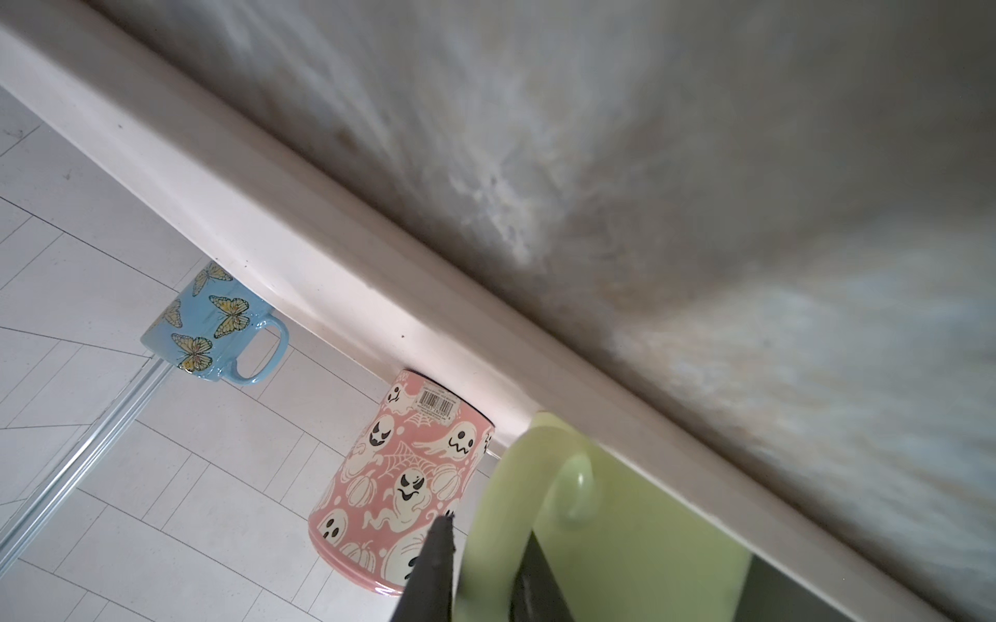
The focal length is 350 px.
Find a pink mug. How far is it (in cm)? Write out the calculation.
Position in the image: (402, 476)
Edges: (349, 453), (444, 514)
Size in pixels = √((444 − 349)² + (514 − 453)²) = 113 px
Physical size ≈ 7.3 cm
Depth = focal length × physical size ÷ size in pixels = 350 × 7.3 ÷ 113 = 22.6 cm
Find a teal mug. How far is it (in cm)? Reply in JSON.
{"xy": [216, 316], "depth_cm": 39.5}
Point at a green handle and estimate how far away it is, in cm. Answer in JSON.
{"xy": [520, 480], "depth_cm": 7.5}
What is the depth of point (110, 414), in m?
0.63
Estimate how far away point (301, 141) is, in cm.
6.9
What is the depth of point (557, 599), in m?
0.06
